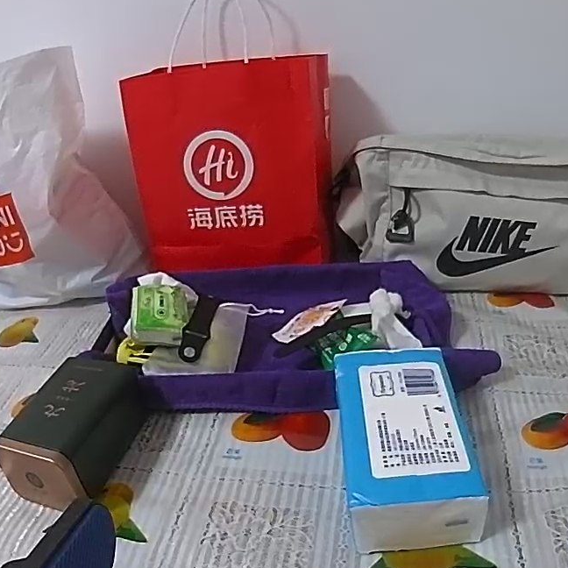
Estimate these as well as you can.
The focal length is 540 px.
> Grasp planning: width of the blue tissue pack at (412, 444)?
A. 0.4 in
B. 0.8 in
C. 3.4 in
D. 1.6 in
C
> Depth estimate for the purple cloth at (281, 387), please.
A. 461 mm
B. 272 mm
A
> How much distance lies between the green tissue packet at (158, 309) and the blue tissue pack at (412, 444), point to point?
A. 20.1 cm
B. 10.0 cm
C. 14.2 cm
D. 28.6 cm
D
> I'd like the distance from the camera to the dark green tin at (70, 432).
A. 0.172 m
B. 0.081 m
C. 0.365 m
C
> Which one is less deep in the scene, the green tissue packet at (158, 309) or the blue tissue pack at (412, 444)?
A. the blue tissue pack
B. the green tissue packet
A
